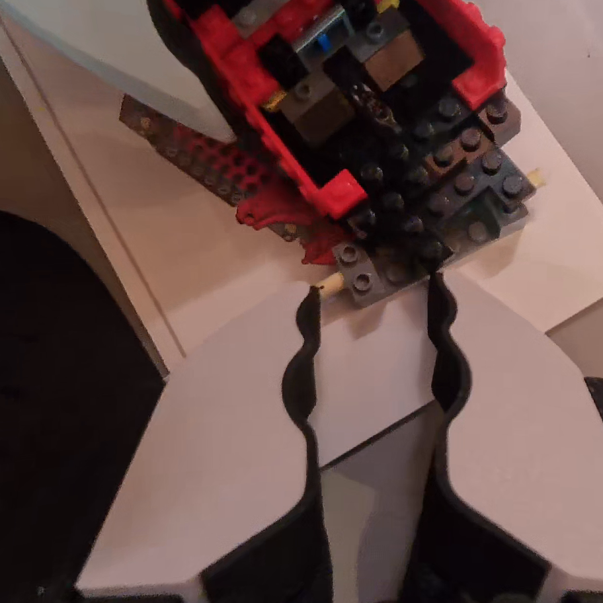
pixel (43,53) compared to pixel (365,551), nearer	pixel (365,551)
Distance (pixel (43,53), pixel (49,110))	2 cm
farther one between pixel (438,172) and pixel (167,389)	pixel (438,172)
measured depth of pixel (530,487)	7 cm
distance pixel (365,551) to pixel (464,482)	8 cm
